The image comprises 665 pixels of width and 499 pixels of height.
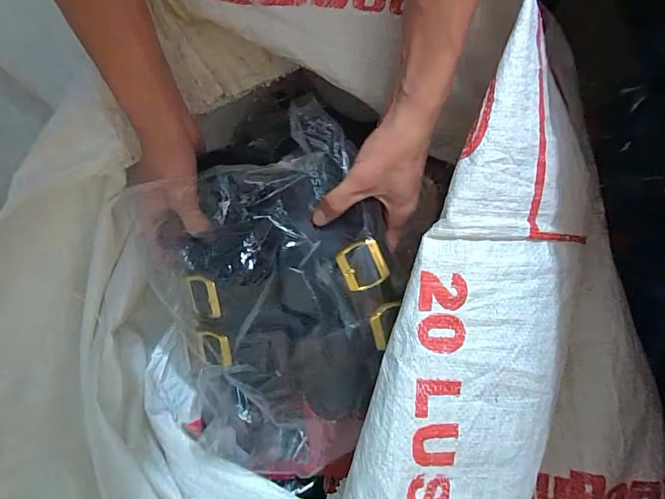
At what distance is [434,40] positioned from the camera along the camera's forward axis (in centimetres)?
28.5

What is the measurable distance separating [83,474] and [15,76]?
1.947ft

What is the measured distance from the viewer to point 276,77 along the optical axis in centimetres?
42.4

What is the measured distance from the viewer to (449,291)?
0.903 feet

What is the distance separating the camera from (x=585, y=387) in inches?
13.82

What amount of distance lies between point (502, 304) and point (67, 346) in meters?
0.466

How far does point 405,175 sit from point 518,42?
0.118 meters

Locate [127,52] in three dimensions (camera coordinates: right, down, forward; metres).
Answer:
(-0.156, -0.150, 0.301)

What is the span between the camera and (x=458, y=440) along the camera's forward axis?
277mm

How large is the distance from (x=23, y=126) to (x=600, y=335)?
0.823m

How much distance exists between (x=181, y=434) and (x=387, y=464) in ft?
0.626

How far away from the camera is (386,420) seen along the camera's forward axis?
10.85 inches

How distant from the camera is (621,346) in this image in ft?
1.128

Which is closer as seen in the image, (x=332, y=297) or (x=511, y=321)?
(x=511, y=321)

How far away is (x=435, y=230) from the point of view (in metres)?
0.281

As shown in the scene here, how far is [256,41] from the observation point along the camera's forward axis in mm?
356

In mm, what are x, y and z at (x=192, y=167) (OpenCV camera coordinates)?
(-122, -71, 344)

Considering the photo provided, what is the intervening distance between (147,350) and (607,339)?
0.455 m

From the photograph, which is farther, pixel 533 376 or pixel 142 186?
pixel 142 186

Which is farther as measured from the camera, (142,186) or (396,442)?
(142,186)

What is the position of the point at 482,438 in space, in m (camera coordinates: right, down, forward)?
(0.107, 0.134, 0.281)
